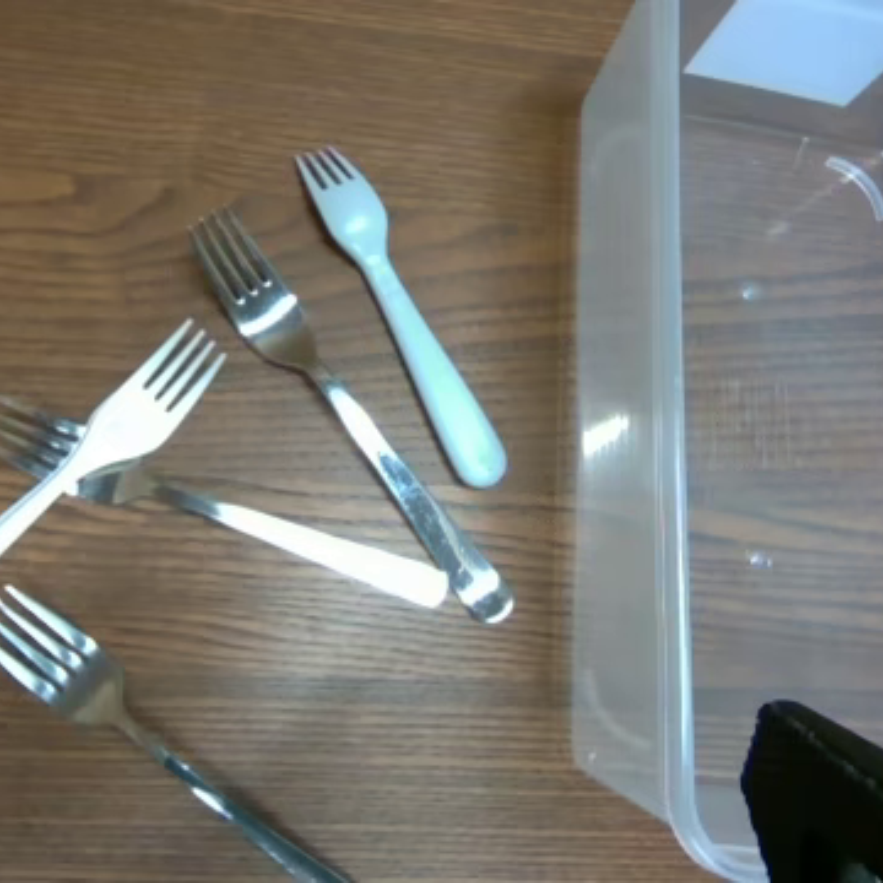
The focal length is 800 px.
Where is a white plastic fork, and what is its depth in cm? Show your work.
Pixel: (347, 199)
Edges: (321, 150), (489, 486)
Size in the image = √((489 - 321)² + (486 - 150)²) = 376 px
Physical size ≈ 15.8 cm
Depth = focal length × physical size / size in the image = 800 × 15.8 / 376 = 33.6 cm
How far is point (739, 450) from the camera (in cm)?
33.9
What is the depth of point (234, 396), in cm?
31.2
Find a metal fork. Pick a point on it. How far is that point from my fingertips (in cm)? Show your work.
Where the fingertips would meet: at (355, 725), depth ≈ 9.5 cm
Metal fork: at (258, 302), depth ≈ 31.6 cm
Forward = object depth - fingertip depth = 31.6 - 9.5 = 22.1 cm
Right of the fingertips ≈ -4.0 cm
Down from the fingertips ≈ -9.0 cm
Distance = √(forward² + right² + down²) = √(22.1² + (-4.0)² + (-9.0)²) = 24.2 cm
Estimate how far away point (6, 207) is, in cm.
31.7
